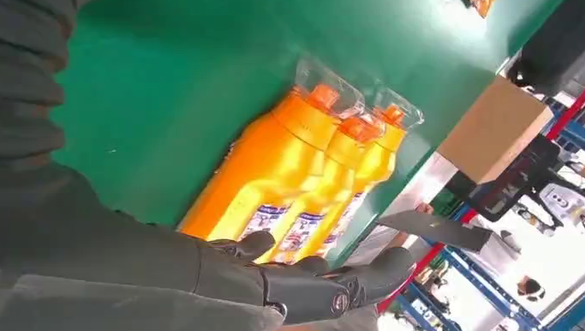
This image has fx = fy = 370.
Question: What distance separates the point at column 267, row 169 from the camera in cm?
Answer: ~28.2 centimeters

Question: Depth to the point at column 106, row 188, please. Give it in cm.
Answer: ~24.6 centimeters

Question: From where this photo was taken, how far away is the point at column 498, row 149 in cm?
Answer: ~74.7 centimeters

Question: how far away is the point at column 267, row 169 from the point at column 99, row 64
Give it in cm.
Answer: ~13.1 centimeters

